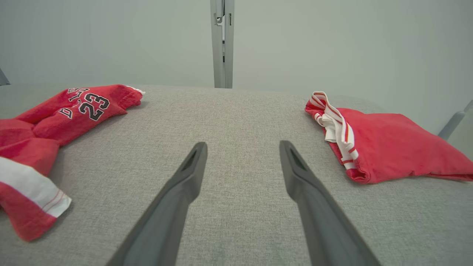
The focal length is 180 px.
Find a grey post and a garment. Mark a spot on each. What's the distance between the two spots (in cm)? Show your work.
Grey post: pixel (223, 44), depth ≈ 65.9 cm
Garment: pixel (55, 118), depth ≈ 22.3 cm
Gap in the image plane ≈ 35.3 cm
Depth gap = 65.9 − 22.3 = 43.6 cm
Straight-line distance = √(gap in the image plane² + depth gap²) = √(35.3² + 43.6²) = 56.1 cm
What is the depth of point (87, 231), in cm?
16.3
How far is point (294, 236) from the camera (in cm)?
16.8
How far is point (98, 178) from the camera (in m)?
0.204
